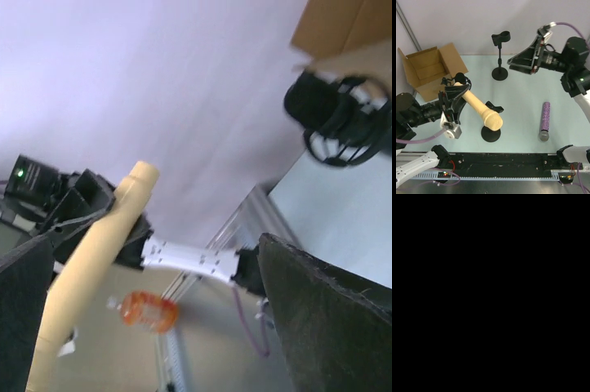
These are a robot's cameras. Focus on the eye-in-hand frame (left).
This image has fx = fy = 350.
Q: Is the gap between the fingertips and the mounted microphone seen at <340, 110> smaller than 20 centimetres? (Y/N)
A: N
